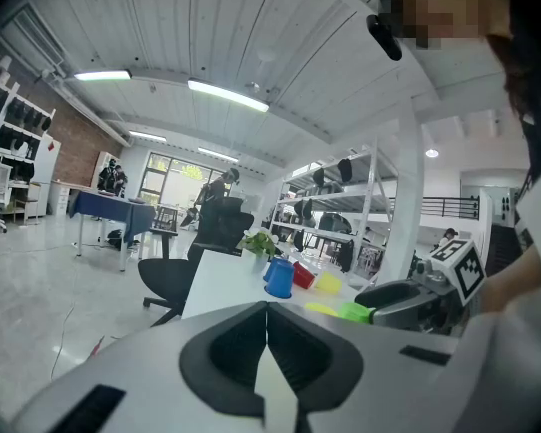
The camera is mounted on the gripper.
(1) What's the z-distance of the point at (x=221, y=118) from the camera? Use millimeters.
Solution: 2946 mm.
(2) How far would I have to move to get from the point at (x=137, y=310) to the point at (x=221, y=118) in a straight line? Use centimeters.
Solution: 359.4 cm.
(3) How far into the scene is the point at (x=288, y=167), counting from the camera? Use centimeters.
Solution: 437.3 cm.
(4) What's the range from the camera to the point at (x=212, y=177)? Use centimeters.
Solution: 478.6 cm.
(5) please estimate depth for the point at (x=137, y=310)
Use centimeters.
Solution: 83.6 cm.
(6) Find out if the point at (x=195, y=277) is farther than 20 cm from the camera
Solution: Yes.
